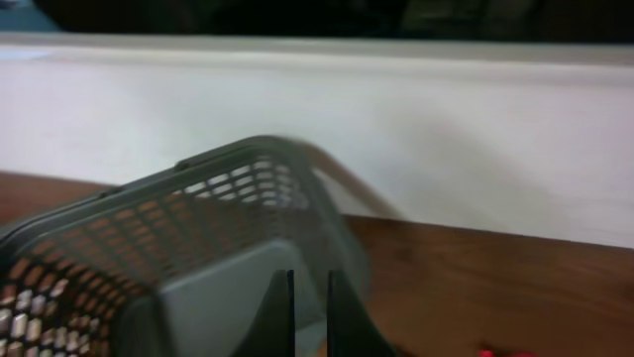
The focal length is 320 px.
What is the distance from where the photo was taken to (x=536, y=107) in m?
0.445

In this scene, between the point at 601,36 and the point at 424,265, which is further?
the point at 424,265

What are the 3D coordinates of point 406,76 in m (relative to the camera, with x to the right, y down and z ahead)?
(0.130, -0.140, 0.449)

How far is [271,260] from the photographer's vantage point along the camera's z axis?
0.630m

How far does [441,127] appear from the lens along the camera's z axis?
500mm

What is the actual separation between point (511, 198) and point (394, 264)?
249 mm

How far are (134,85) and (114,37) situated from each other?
0.280 feet

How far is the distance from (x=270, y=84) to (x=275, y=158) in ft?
0.378

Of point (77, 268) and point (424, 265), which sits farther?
point (424, 265)

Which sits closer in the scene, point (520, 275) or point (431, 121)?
point (431, 121)

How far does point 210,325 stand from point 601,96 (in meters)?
0.681

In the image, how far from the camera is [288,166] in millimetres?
487

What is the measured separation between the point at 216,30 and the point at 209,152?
229mm

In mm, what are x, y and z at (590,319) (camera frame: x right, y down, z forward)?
(477, 246, 549)

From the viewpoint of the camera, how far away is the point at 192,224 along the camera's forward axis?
1.785 feet

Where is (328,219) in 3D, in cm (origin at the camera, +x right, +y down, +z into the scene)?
(1.8, 5.3, 40.0)

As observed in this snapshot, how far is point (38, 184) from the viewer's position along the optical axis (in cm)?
85.2

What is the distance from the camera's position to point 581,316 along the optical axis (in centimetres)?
55.3

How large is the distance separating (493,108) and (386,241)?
1.099ft

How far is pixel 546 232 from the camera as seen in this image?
63.7cm

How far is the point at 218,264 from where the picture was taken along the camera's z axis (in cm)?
62.8
